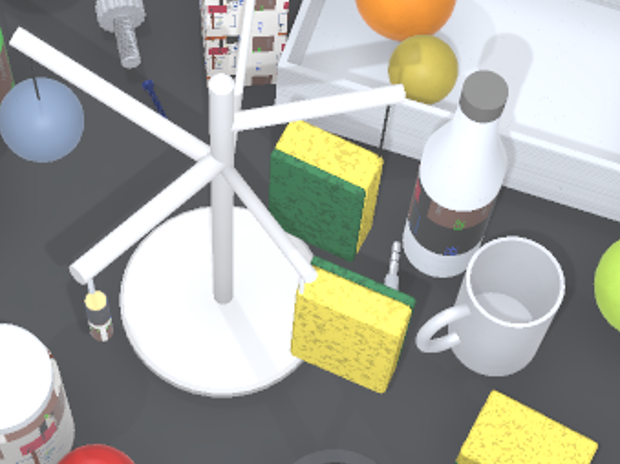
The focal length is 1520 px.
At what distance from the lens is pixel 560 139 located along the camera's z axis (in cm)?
123.9

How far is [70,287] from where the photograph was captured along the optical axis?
1164 mm

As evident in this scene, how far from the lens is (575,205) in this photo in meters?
1.213

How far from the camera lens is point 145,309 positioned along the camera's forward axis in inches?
45.05

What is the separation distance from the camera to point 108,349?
1144mm

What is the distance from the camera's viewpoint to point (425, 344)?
110.1 centimetres

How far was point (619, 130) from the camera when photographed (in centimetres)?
124.6

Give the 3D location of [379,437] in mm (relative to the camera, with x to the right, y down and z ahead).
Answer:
(52, 153, 1124)

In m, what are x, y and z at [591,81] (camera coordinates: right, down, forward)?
(0.235, -0.126, 1.265)

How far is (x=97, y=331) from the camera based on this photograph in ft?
3.159

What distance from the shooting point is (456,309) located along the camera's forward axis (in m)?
1.078
